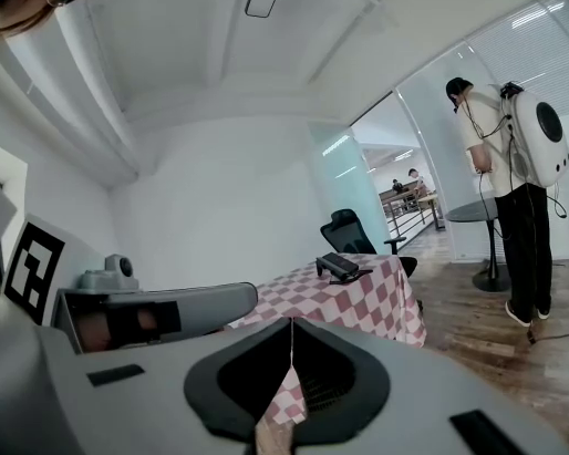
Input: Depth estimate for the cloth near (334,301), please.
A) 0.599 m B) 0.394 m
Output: A) 0.599 m
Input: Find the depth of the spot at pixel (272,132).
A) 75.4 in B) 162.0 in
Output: A) 75.4 in
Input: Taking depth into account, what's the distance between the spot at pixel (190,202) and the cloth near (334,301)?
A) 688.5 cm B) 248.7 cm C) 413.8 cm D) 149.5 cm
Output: D) 149.5 cm
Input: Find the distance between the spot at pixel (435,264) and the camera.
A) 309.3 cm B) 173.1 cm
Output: B) 173.1 cm
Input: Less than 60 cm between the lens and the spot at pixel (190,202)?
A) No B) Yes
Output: A) No
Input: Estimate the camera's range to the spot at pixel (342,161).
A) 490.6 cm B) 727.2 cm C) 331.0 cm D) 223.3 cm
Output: D) 223.3 cm
